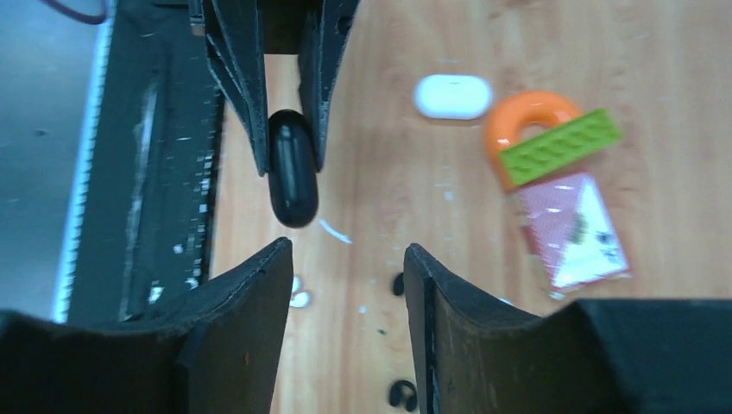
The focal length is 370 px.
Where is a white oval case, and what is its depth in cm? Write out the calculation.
Location: (451, 95)
Endpoints: (413, 97), (492, 97)
Apparent span = 492 - 413 = 79 px
True span ≈ 6.9 cm
Depth = focal length * true span / apparent span = 370 * 6.9 / 79 = 32.3 cm
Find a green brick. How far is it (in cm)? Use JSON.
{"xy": [561, 147], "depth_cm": 30.6}
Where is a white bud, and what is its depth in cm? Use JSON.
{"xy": [299, 298], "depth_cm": 31.9}
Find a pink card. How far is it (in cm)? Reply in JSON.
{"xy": [573, 228], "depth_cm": 30.2}
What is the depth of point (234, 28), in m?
0.163
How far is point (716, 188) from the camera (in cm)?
32.1
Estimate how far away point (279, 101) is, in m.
0.355
